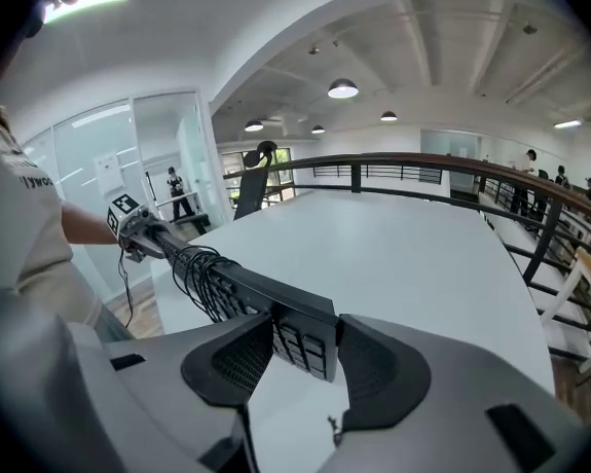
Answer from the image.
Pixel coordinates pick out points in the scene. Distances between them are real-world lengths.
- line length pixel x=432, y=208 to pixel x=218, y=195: 2.438 metres
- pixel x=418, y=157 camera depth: 0.647 metres
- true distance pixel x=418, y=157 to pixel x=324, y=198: 0.592 metres
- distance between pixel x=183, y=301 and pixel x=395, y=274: 0.454 metres
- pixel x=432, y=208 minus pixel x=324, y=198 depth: -0.316 metres
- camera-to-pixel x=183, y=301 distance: 0.284 metres
